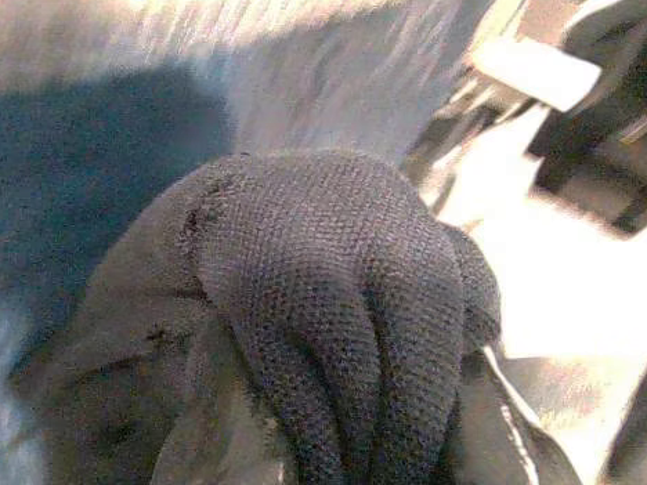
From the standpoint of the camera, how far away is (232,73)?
18.8 cm

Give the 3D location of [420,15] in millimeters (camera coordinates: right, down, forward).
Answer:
(41, -97, 247)

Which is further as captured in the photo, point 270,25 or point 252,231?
point 270,25

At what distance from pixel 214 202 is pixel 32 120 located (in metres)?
0.10

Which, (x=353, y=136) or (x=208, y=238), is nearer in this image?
(x=208, y=238)

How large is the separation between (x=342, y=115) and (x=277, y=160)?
8.22 inches

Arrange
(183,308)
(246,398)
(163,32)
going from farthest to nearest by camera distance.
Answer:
(163,32) > (183,308) > (246,398)

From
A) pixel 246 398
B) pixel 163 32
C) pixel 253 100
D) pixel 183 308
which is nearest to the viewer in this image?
pixel 246 398

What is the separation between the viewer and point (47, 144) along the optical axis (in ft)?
0.51

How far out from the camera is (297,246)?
0.07 metres

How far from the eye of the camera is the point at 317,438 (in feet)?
0.20

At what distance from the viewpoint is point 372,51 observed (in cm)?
24.5

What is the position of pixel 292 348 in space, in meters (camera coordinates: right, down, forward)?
(-0.004, 0.012, 0.063)

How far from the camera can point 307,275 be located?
0.06 meters

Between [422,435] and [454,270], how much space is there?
20 millimetres

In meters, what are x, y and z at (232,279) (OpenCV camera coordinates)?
(-0.011, 0.005, 0.067)

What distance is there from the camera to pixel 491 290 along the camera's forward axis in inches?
2.93

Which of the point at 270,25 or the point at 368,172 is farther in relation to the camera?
the point at 270,25

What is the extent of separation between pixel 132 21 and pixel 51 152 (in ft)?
0.15

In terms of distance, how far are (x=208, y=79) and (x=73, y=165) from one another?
0.05 m

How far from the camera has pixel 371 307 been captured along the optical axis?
2.61 inches

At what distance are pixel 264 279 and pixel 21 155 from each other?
120 mm

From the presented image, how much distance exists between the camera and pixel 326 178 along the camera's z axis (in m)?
0.07
